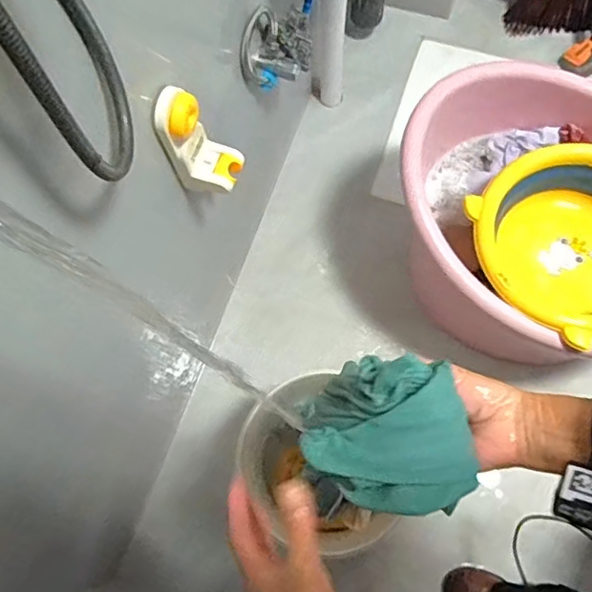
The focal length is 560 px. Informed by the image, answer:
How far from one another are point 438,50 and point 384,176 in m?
0.33

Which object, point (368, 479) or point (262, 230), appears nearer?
point (368, 479)

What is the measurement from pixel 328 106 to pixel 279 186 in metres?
0.23

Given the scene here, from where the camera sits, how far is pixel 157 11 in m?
1.27

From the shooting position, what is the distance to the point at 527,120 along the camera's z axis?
978 mm

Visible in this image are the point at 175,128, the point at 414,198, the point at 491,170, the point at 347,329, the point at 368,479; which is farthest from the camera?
the point at 347,329

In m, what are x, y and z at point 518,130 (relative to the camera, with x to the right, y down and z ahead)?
(0.383, -0.286, 0.967)

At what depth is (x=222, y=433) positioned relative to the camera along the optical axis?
1110 mm

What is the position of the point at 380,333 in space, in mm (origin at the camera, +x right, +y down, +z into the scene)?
(166, 74, 1101)

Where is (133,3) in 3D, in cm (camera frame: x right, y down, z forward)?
(-36.3, -65.2, 125.0)

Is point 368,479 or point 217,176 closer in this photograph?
point 368,479

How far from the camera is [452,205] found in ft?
3.15

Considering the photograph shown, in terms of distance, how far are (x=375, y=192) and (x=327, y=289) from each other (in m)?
0.26

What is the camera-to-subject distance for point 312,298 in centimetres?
112.6

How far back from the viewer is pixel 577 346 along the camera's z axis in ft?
2.55

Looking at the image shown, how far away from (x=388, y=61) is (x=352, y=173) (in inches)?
11.17

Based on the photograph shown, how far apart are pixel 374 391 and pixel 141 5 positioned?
3.915 ft

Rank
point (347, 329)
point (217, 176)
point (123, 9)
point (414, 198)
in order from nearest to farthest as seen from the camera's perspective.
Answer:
point (217, 176) → point (414, 198) → point (347, 329) → point (123, 9)

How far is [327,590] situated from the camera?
1.154 feet

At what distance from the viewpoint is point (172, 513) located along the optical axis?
103.9 cm

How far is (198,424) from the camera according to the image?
110.0 centimetres

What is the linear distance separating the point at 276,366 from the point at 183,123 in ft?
1.90
